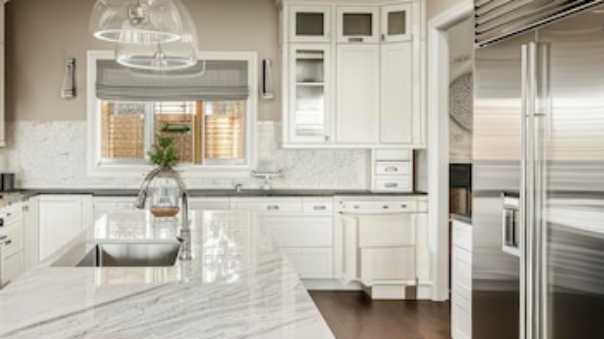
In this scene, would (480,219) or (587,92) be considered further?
(480,219)

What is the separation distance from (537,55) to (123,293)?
6.69ft

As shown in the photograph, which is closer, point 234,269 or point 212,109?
point 234,269

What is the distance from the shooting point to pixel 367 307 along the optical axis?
17.9 feet

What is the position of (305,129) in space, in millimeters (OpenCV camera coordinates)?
(19, -372, 5887)

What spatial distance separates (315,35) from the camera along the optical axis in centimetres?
584

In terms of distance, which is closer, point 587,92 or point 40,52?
point 587,92

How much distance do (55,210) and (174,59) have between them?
2.82m

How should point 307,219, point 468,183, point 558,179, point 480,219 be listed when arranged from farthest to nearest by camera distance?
point 468,183
point 307,219
point 480,219
point 558,179

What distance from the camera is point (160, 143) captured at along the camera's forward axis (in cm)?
357

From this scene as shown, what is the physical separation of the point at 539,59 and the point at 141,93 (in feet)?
13.1

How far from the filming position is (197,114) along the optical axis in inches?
242

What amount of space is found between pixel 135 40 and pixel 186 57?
0.56m

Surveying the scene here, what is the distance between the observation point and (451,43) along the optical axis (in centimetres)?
720

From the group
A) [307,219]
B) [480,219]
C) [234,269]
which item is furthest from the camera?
[307,219]

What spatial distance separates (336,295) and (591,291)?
3.43 meters

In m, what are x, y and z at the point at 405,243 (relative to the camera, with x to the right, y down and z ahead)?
(0.90, 0.66, 5.74)

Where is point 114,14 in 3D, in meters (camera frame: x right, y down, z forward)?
(-0.78, -0.64, 2.48)

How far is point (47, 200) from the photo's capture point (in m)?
5.36

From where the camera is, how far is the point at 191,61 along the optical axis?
3.34 meters

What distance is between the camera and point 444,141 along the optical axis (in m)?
5.67

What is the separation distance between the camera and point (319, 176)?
245 inches

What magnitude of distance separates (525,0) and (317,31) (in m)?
3.03
